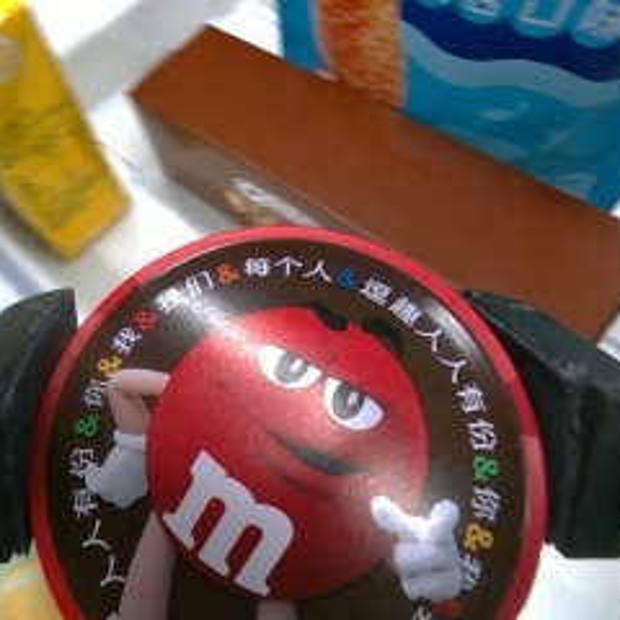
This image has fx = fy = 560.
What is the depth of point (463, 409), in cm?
6.9
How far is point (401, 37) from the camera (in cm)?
17.6
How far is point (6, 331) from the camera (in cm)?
8.0
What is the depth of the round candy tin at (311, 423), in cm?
7.2
